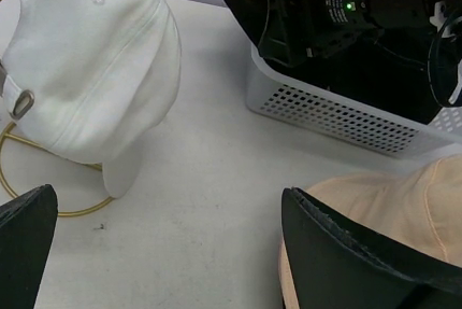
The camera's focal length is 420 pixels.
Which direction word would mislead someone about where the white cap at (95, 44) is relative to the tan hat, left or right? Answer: right
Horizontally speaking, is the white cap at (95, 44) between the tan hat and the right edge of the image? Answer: no
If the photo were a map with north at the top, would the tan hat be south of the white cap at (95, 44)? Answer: yes
